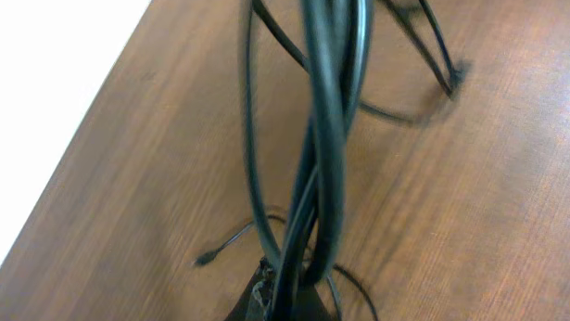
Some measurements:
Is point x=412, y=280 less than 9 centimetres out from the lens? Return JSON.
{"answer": false}

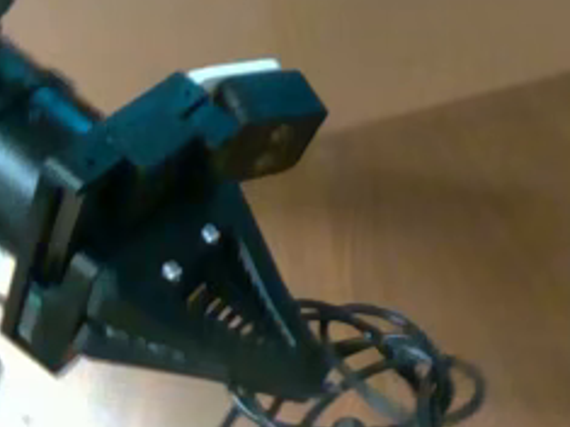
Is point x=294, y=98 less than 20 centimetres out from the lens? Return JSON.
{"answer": false}

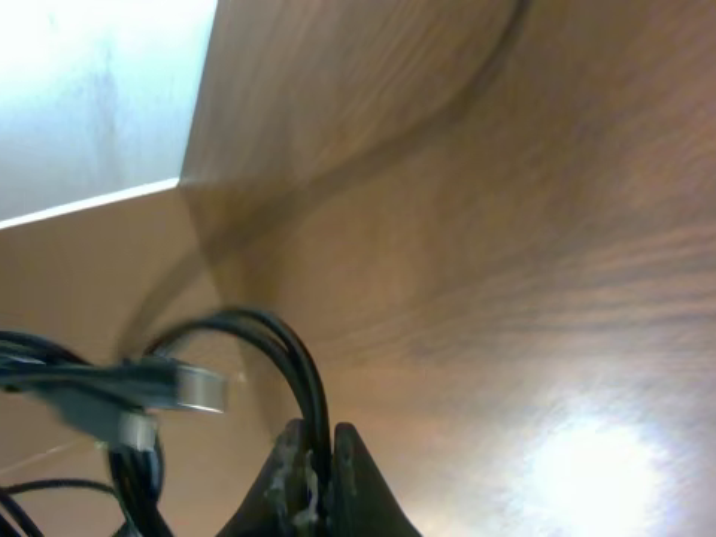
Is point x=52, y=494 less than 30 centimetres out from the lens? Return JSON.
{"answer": false}

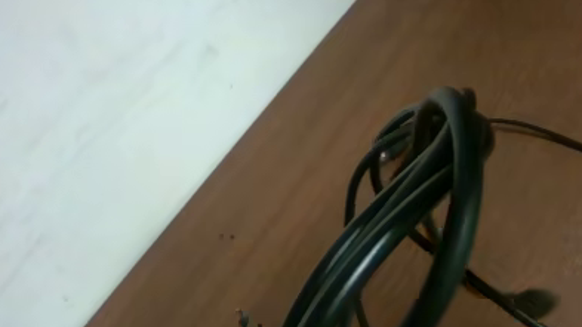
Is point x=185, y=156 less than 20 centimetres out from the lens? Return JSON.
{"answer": false}

